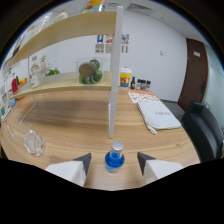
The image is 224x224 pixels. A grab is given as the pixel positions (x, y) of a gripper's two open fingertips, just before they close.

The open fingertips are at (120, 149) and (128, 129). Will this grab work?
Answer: No

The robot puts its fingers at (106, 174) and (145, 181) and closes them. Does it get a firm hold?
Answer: No

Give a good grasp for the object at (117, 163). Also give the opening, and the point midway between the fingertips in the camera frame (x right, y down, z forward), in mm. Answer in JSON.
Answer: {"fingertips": [[101, 153], [129, 154]], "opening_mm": 50, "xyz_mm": [7, 75, 144]}

